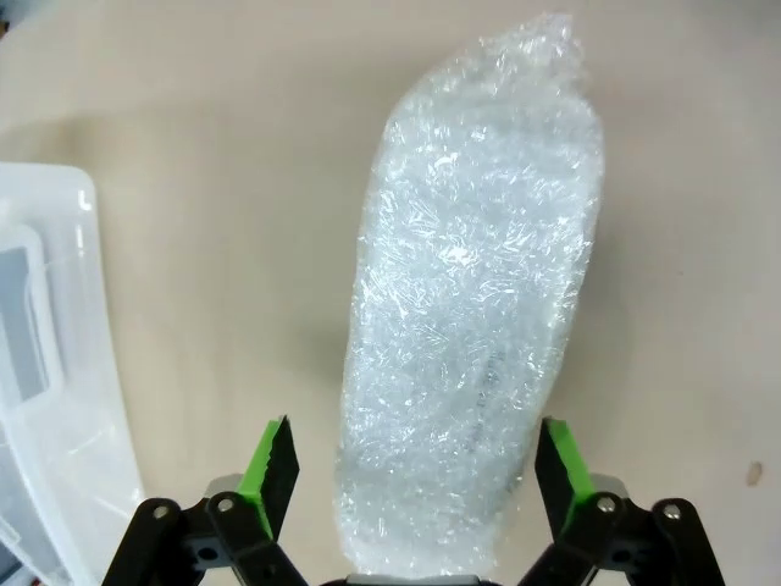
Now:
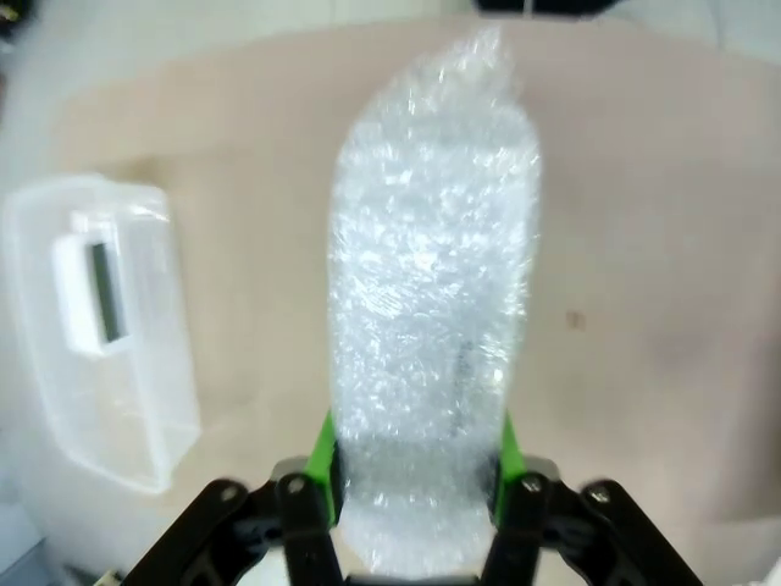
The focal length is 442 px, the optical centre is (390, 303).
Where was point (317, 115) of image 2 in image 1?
[372, 46]
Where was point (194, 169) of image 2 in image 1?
[133, 139]
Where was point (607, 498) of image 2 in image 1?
on the gripper
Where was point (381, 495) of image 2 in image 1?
moved
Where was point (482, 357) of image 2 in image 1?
moved
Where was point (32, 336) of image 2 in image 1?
out of view
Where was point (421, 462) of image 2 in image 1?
moved
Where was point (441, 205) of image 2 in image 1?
moved
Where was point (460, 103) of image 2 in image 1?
moved
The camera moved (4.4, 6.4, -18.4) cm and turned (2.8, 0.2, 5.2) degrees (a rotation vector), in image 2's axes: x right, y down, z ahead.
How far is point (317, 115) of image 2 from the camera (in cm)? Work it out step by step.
In image 1: (372, 46)
Lens distortion: too large to triangulate
Depth ≈ 34.3 cm
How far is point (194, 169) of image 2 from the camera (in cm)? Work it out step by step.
In image 1: (133, 139)
Lens distortion: too large to triangulate
Depth ≈ 38.4 cm
